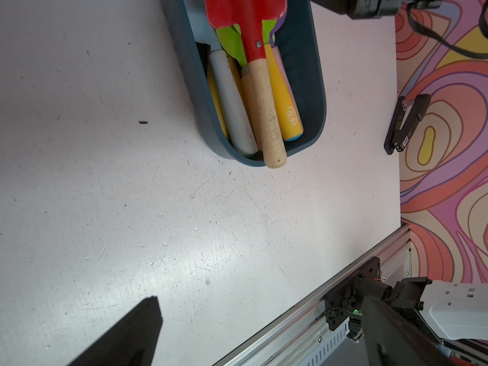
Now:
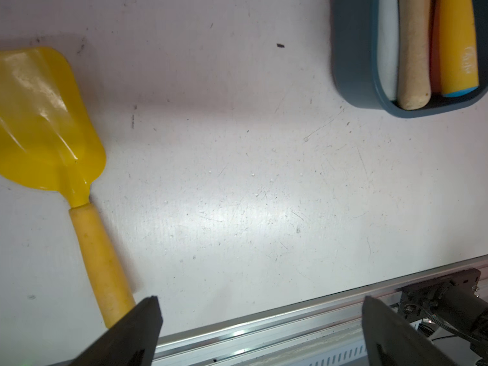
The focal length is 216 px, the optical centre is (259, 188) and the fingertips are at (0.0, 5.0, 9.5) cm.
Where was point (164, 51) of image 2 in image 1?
[0, 150]
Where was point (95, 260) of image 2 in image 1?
out of view
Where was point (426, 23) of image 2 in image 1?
[271, 99]
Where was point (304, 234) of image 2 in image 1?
[215, 283]
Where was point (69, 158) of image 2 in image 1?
out of view
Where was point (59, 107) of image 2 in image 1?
out of view
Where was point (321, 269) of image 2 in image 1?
[242, 310]
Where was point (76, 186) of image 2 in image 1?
out of view
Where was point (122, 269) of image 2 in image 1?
out of view
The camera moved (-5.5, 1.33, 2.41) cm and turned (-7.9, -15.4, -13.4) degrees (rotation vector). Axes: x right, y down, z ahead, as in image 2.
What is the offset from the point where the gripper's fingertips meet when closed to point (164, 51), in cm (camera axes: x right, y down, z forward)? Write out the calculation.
Same point in image 1: (0, 150)
Lens distortion: small
Without the rotation = (0, 150) rotated by (7.9, 15.4, 13.4) degrees = (116, 87)
Shift in x = 116 - 164 = -48 px
Pixels from centre = 116 - 259 = -143 px
Depth = (focal length · move right - pixels from centre · move ahead) / shift = (216 · (-5.5) - (-143) · 2.41) / (-48) = (-1188 - (-344.63)) / (-48) = -843.37 / (-48) = 17.6 cm
Right of the camera ≈ -7.7 cm
Down from the camera ≈ -10.5 cm
Offset = (right, down, depth) - fingertips = (-7.7, -10.5, 17.6) - (0.0, 5.0, 9.5) = (-7.7, -15.5, 8.1) cm
Between the fingers? no
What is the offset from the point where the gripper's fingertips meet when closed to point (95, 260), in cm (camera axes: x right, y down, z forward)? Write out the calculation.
Same point in image 1: out of view, so can't triangulate
Estimated depth ≈ 17.2 cm
Right of the camera ≈ -13.1 cm
Down from the camera ≈ 5.4 cm
Offset = (right, down, depth) - fingertips = (-13.1, 5.4, 17.2) - (0.0, 5.0, 9.5) = (-13.1, 0.4, 7.7) cm
Between the fingers? no
